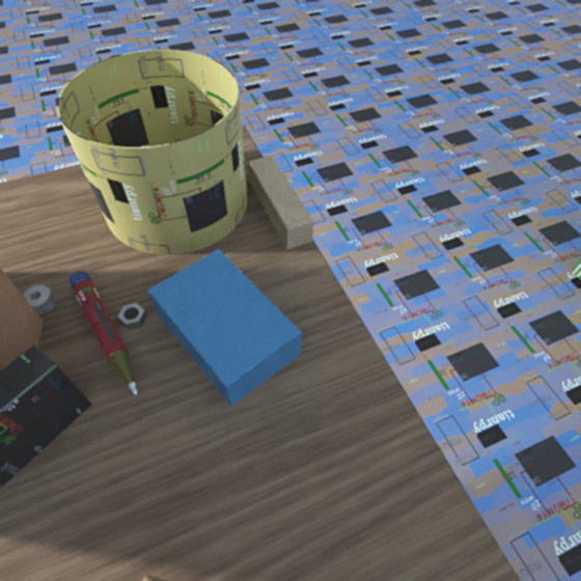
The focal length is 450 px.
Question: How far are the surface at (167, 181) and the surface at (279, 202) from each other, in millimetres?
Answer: 97

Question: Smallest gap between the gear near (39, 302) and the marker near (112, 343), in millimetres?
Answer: 14

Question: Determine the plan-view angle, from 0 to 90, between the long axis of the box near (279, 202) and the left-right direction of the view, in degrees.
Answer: 67

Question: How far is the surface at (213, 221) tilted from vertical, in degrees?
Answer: 0

